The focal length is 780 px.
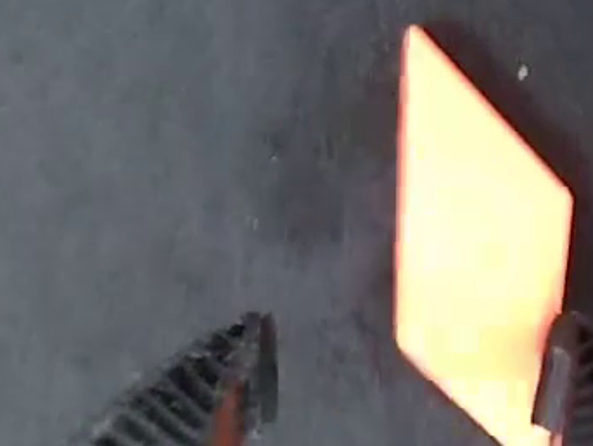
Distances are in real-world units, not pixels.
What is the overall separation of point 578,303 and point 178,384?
6.6cm

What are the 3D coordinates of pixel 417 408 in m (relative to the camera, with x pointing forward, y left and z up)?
(0.141, -0.022, -0.034)

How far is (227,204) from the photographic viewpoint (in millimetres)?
139

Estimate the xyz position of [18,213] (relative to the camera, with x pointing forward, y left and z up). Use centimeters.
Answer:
(15.2, 5.3, 0.2)

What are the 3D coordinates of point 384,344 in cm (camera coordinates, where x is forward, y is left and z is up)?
(14.0, -1.6, -2.2)

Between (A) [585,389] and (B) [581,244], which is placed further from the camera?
(B) [581,244]

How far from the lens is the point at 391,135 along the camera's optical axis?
128 millimetres

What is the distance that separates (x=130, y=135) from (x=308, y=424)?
6.3 centimetres

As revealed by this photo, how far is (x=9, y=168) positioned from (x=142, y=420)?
0.07 m

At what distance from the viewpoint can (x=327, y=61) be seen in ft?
0.42

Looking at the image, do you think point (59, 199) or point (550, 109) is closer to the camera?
point (550, 109)

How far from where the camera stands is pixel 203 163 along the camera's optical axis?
13.8 cm

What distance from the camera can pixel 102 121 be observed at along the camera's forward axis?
14.1 centimetres

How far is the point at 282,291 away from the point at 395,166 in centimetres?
3.1

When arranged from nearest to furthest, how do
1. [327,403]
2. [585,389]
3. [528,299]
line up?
[585,389] < [528,299] < [327,403]

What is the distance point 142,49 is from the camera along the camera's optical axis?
0.442 feet

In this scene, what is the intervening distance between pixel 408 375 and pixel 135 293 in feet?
0.17

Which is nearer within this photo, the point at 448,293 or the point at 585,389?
the point at 585,389

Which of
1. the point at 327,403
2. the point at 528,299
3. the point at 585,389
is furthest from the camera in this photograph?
the point at 327,403

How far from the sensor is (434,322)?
127mm

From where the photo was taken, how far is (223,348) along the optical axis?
0.12 m

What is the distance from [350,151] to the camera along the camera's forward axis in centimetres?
13.0
